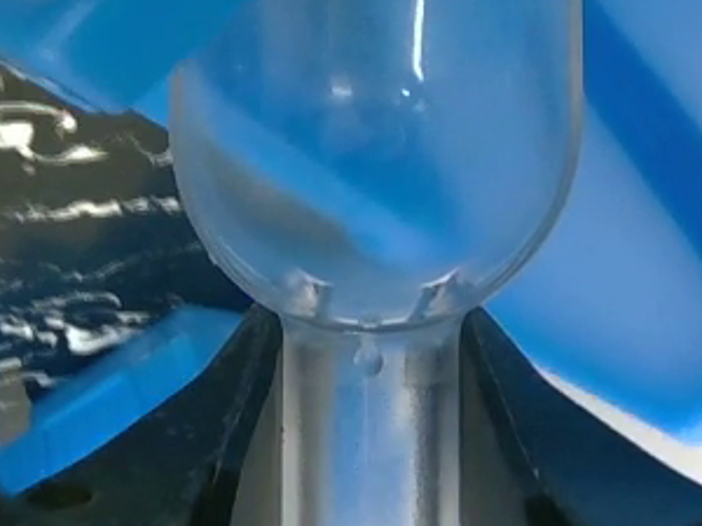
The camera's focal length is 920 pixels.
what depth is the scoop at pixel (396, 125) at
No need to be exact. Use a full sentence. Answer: In camera coordinates, the scoop at pixel (396, 125) has a depth of 11 cm.
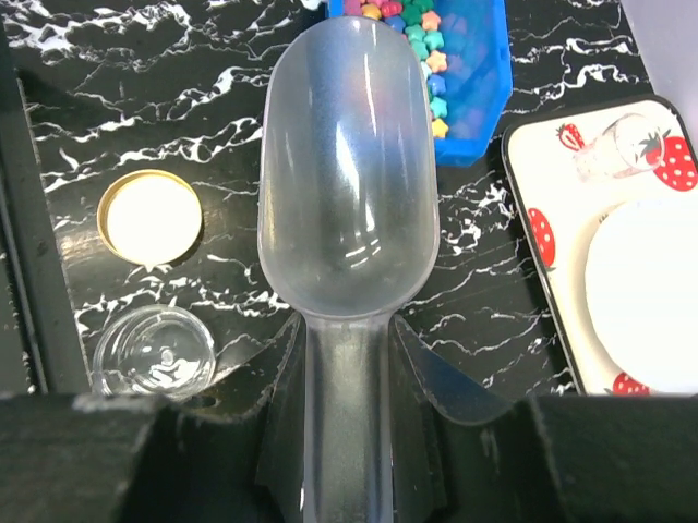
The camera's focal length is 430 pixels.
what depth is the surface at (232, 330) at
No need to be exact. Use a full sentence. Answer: In camera coordinates, the surface at (232, 330) has a depth of 39 cm.
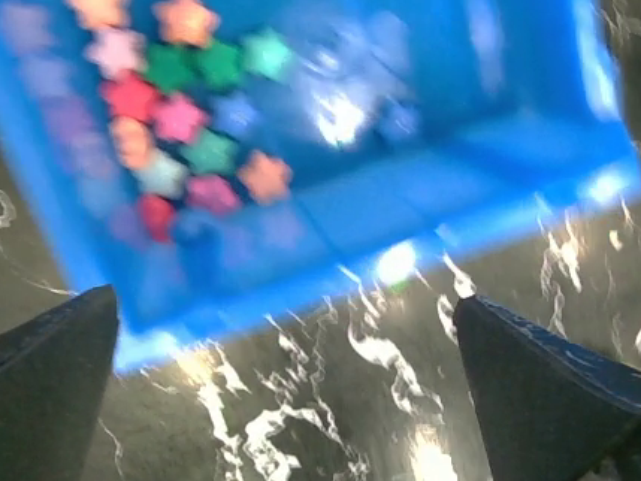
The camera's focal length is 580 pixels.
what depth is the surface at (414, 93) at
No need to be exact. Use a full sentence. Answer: In camera coordinates, the surface at (414, 93) has a depth of 30 cm.
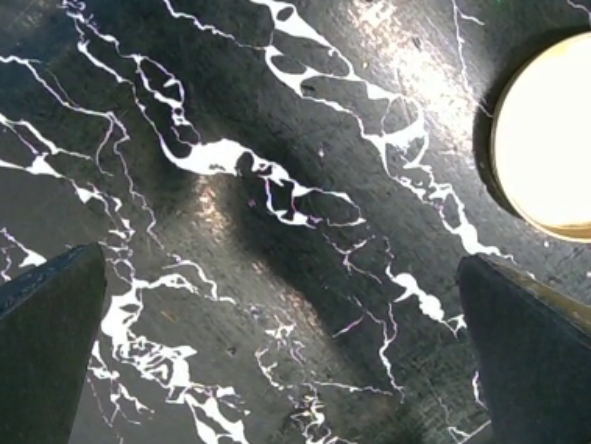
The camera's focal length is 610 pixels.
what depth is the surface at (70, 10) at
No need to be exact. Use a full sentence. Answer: In camera coordinates, the surface at (70, 10) has a depth of 23 cm.
